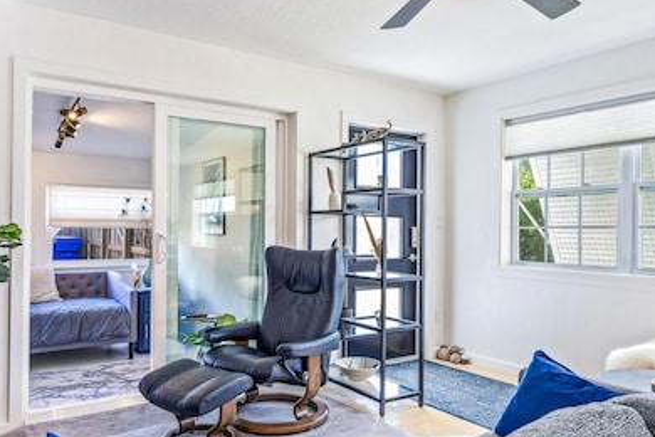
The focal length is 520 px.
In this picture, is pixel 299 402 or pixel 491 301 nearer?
pixel 299 402

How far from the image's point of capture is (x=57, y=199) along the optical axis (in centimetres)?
656

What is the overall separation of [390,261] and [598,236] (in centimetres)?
164

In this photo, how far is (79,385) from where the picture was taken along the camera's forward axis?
3782 millimetres

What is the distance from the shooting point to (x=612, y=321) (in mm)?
3763

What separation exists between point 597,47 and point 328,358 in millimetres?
2868

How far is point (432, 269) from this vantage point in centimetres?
489

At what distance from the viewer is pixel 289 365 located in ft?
10.4

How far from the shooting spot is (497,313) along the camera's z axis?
4495mm

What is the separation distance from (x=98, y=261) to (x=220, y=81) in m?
3.58

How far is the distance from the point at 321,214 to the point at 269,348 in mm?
1231

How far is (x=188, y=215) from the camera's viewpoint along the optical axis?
3710mm

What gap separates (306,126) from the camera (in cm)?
410

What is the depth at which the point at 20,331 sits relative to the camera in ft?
9.56

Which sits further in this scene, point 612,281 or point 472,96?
point 472,96

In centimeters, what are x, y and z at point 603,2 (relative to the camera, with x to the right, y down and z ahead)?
(155, -121, 304)

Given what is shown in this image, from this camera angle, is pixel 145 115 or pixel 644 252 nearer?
pixel 644 252

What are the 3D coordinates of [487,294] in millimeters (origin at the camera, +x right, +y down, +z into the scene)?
(1392, 672, 4586)

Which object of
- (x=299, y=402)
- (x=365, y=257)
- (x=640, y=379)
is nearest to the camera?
(x=640, y=379)

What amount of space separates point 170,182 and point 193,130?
0.43 metres

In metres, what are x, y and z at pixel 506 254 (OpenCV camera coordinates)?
(1.54, 0.32, 4.55)

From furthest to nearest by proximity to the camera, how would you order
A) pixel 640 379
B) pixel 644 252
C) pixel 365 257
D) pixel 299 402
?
pixel 365 257 > pixel 644 252 > pixel 299 402 > pixel 640 379

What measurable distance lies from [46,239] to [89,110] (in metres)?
2.43
